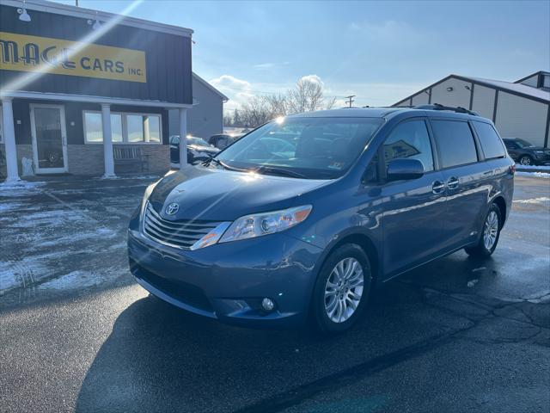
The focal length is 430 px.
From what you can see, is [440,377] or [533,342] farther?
[533,342]

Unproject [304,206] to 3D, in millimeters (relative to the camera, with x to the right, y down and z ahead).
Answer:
(218, -3, 3174)

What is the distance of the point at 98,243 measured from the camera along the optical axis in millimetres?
6098

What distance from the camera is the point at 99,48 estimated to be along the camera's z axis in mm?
13867

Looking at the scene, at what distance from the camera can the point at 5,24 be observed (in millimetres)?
12172

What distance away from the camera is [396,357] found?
3254mm

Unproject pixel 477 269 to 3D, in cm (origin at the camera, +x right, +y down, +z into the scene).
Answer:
(257, 80, 547)

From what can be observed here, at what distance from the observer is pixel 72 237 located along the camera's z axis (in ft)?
20.9

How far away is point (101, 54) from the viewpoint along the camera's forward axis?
13953mm

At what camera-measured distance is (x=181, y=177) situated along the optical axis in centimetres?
403

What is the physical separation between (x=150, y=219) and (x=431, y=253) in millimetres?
2860

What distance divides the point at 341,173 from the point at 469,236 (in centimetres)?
253

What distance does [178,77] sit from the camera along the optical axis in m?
15.9

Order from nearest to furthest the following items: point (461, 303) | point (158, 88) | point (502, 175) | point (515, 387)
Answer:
point (515, 387)
point (461, 303)
point (502, 175)
point (158, 88)

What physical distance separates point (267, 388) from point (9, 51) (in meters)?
13.3

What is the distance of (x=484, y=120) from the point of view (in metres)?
5.83

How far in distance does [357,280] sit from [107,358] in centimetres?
204

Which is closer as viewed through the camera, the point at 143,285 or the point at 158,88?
the point at 143,285

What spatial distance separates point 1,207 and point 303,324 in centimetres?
797

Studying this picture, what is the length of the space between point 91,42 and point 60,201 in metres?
6.68

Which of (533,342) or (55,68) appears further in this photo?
(55,68)

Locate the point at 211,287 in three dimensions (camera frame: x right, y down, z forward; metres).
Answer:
(-0.44, 0.57, 3.02)

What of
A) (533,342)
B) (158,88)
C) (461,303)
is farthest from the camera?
(158,88)
